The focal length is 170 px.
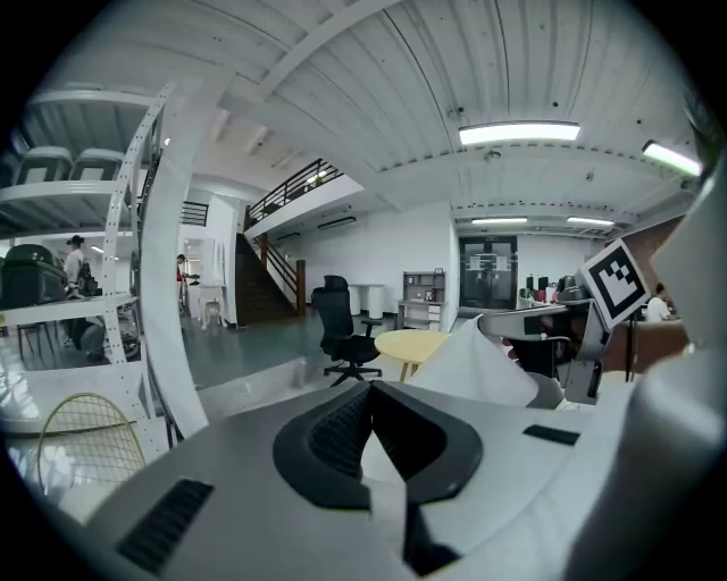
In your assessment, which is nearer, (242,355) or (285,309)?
(242,355)

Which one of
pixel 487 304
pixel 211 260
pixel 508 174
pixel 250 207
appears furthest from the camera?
pixel 250 207

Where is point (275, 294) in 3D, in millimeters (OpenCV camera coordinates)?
(-2194, -19, 3868)

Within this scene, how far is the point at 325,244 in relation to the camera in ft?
15.958

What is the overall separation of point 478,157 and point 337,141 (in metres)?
1.806

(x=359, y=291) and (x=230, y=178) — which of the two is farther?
(x=230, y=178)

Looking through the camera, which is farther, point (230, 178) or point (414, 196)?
point (230, 178)

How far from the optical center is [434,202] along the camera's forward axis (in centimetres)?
317.1

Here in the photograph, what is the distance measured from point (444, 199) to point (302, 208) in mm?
3062

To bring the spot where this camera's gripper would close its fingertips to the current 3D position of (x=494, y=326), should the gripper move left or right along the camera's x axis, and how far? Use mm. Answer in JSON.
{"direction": "right", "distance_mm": 140}

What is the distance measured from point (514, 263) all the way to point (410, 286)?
3434mm

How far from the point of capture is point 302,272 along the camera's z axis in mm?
3669

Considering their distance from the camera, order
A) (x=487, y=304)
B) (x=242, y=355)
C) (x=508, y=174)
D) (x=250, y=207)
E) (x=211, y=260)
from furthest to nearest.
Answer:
(x=250, y=207) → (x=487, y=304) → (x=211, y=260) → (x=508, y=174) → (x=242, y=355)

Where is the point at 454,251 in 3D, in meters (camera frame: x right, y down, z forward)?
(2.077, -1.033, 3.701)

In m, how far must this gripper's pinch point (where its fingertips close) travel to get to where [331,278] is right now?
1.679

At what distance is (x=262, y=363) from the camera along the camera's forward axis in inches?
57.29

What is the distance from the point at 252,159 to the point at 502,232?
9355 mm

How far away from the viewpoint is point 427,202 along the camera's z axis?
3246mm

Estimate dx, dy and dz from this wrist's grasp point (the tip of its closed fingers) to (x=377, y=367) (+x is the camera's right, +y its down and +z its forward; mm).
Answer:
(136, 855, 1958)

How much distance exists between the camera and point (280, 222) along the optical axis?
406.2 centimetres

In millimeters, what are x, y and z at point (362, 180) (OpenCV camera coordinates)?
(-51, -1754, 2341)

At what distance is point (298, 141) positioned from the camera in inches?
55.29

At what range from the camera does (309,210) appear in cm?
337.0

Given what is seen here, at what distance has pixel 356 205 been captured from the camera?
3.702 m

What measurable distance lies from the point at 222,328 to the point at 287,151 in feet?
22.597

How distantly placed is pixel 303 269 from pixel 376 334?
2.164m

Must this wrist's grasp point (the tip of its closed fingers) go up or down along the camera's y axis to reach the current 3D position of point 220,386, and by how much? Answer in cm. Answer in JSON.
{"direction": "down", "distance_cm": 65.8}
